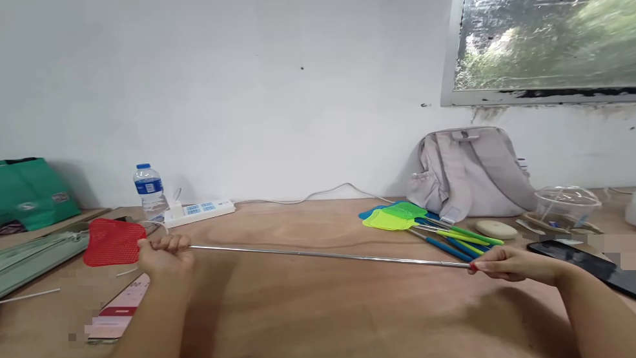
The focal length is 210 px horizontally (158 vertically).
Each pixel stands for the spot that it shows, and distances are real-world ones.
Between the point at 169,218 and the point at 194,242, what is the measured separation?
0.535 feet

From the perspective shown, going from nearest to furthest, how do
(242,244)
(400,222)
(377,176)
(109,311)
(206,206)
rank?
(109,311), (242,244), (400,222), (206,206), (377,176)

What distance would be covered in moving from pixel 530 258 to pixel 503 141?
0.51m

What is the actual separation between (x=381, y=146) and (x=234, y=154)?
519 millimetres

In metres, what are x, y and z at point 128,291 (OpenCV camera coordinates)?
(-0.336, 0.260, 0.384)

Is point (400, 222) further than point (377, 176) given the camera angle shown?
No

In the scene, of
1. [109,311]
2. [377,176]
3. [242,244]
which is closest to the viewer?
[109,311]

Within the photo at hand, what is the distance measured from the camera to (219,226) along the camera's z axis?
0.60m

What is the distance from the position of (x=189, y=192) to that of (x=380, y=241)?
2.247 feet

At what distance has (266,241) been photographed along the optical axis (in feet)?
1.72

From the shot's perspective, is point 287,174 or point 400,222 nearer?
point 400,222

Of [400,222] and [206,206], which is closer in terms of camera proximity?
[400,222]

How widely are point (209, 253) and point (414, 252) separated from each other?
46.6 cm

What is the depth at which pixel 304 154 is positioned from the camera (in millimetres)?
716

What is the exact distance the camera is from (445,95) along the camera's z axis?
71.0 centimetres

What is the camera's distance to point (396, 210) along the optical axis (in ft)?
2.11

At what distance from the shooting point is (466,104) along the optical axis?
0.76m

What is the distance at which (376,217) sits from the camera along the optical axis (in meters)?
0.63

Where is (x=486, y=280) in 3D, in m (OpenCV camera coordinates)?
(0.297, 0.234, 0.405)

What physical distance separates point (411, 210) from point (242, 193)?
0.57 meters

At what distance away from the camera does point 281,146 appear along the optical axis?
2.293 ft

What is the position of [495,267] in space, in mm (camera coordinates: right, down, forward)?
(273, 178, 351)

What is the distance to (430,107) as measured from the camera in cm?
69.3
